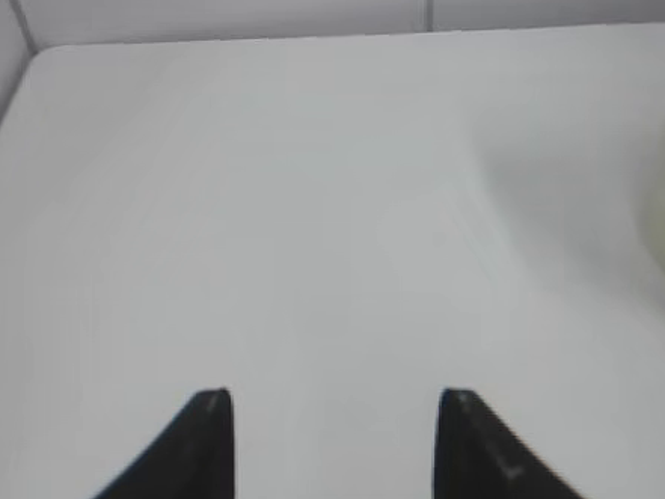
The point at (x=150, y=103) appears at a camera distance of 625 mm.
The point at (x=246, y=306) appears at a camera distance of 458 mm.
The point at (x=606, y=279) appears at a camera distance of 467 mm.
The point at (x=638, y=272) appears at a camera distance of 471 mm.
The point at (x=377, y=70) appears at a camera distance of 654 mm.
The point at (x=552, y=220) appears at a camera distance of 507 mm.
